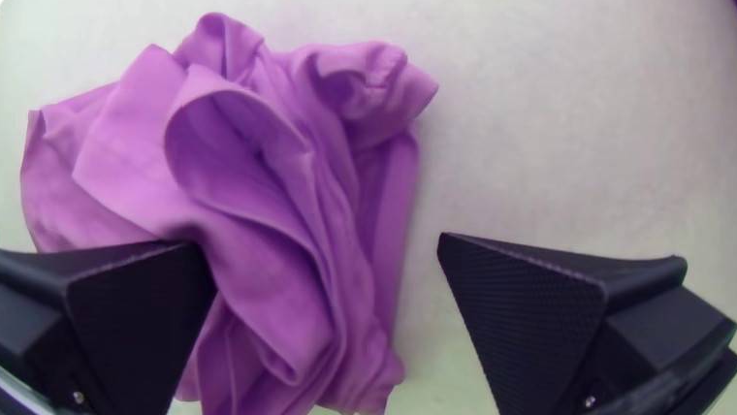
Input: depth from camera for pixel (368, 312)
(in millimetres) Return JSON.
Output: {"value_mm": 113}
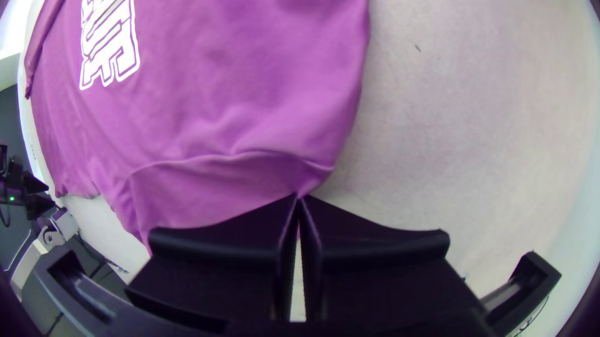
Input: depth from camera for pixel (395, 174)
(in millimetres) Return JSON.
Output: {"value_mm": 103}
